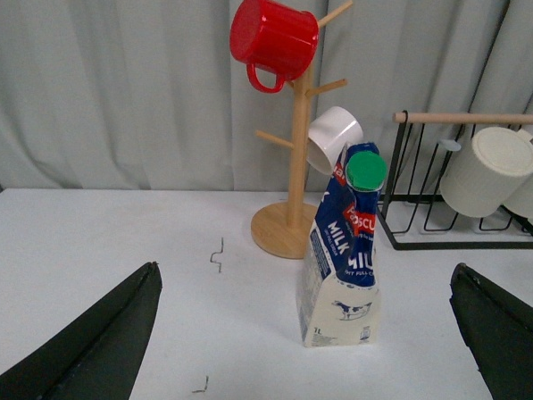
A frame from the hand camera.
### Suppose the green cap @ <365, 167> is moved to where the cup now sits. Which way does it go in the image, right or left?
left

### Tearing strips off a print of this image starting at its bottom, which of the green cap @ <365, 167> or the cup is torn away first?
the green cap

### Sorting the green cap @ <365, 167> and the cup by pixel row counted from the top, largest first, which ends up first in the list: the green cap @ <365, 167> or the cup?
the green cap

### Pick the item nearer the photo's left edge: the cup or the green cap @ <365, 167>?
the cup

